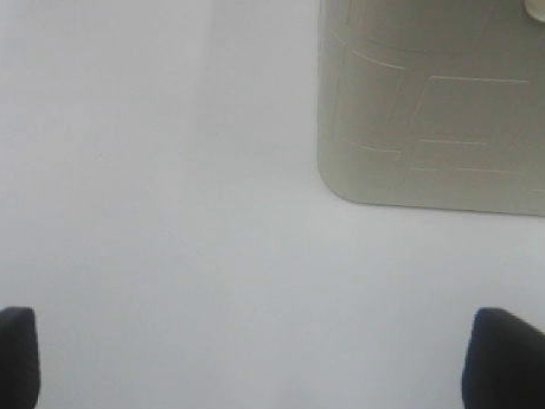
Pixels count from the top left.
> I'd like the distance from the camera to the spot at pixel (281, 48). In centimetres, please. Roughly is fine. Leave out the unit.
47
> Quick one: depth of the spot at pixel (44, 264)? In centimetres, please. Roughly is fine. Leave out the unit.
36
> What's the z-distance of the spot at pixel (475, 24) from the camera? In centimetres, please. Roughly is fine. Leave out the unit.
25
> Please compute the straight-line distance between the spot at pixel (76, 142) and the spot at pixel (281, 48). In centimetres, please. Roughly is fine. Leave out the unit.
18
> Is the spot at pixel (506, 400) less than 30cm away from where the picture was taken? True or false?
true
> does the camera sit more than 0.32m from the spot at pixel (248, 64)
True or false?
true
